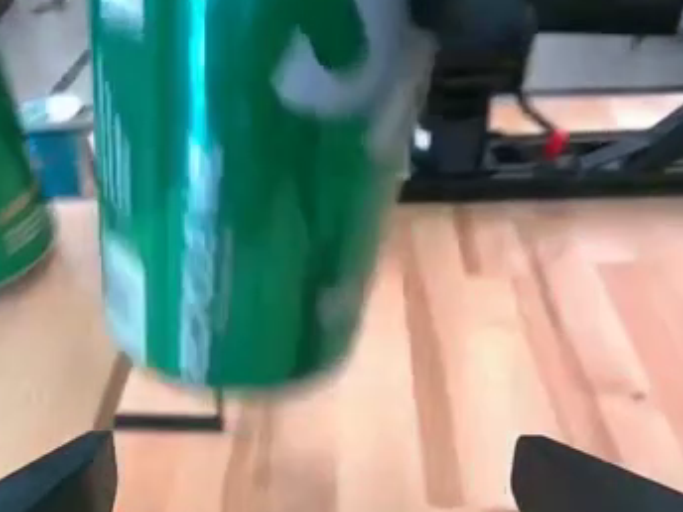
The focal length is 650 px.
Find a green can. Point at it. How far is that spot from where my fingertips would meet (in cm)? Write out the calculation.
Where the fingertips would meet: pixel (317, 462), depth ≈ 11.0 cm
Green can: pixel (259, 82), depth ≈ 10.2 cm
Forward = object depth - fingertip depth = 10.2 - 11.0 = -0.8 cm
Right of the fingertips ≈ -1.0 cm
Down from the fingertips ≈ -6.2 cm
Total distance = √(forward² + right² + down²) = √((-0.8)² + (-1.0)² + (-6.2)²) = 6.3 cm
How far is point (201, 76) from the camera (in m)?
0.102
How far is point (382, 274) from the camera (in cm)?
45.4
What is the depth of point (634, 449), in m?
0.331
